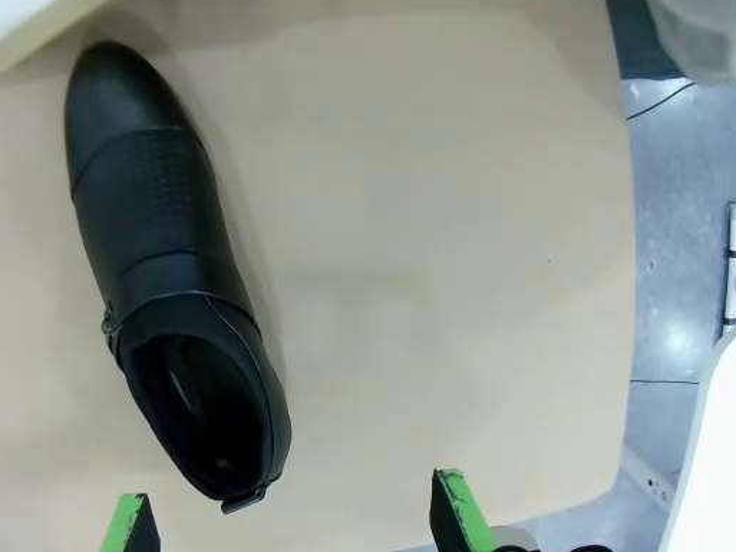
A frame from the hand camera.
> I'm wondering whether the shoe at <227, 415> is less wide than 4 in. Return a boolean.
True
